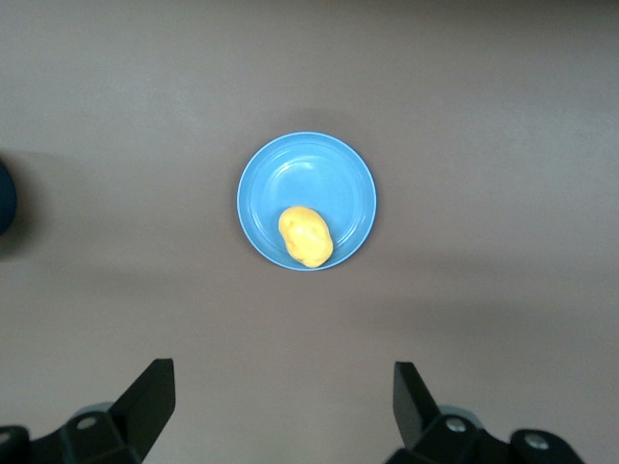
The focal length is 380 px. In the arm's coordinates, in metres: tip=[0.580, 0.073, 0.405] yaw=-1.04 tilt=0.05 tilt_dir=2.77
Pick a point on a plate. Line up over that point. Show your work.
Plate: at (310, 169)
Where the gripper would land: (312, 237)
Error right in the picture ≈ -0.001 m
Error up in the picture ≈ 0.095 m
Picture right, in the arm's axes = (cos(yaw), sin(yaw)) = (cos(-1.04), sin(-1.04)) = (0.506, -0.862)
Picture up, in the arm's axes = (-sin(yaw), cos(yaw)) = (0.862, 0.506)
Move = error right * picture right + error up * picture up = -0.001 * (0.506, -0.862) + 0.095 * (0.862, 0.506) = (0.081, 0.049) m
New position = tip + move = (0.580, 0.073) + (0.081, 0.049) = (0.661, 0.122) m
Distance to move = sqrt(0.081^2 + 0.049^2) = 0.095 m
Lined up to begin with (within 0.02 m)? 0.095 >= 0.02, so no
